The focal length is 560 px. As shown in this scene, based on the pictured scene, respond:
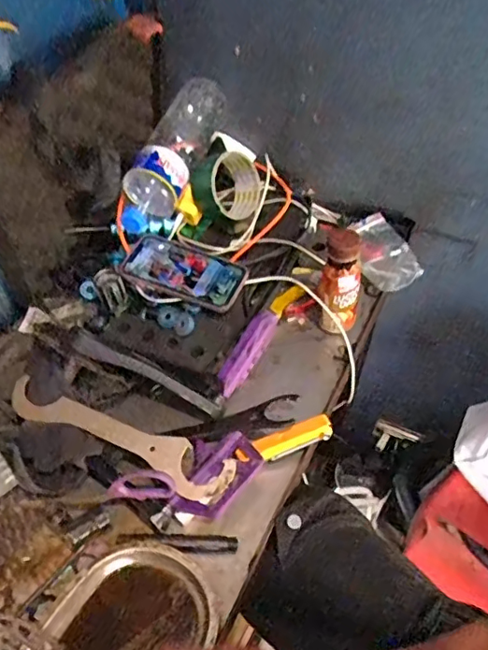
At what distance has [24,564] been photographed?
56.7 centimetres

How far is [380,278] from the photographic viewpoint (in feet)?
2.642

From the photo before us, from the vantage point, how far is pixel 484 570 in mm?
958

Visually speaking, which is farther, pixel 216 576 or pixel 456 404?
pixel 456 404

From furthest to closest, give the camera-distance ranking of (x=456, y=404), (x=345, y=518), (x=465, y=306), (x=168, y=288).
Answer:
(x=456, y=404) > (x=465, y=306) > (x=168, y=288) > (x=345, y=518)

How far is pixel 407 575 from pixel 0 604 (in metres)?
0.412

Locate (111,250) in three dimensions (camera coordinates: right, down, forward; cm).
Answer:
(-17.9, -9.9, 77.8)

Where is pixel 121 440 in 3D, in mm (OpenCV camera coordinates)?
(-136, 128, 610)

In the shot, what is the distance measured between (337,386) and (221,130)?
444 millimetres

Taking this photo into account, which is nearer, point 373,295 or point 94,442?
point 94,442

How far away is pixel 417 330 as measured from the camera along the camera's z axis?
1.073m

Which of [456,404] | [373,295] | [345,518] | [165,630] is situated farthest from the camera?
[456,404]

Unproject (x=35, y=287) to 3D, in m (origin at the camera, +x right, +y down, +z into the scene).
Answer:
(-0.263, -0.045, 0.720)

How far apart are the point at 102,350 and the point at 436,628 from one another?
462mm

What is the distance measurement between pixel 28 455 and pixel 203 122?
561 millimetres

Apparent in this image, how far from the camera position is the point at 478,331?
101.9 centimetres

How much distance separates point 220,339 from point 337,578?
0.979ft

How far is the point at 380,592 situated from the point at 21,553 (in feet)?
1.241

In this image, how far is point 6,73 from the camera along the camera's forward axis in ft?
2.084

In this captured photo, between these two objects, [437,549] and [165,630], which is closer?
[165,630]

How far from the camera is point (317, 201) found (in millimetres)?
935

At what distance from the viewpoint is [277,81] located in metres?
0.809

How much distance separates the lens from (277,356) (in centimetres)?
74.4
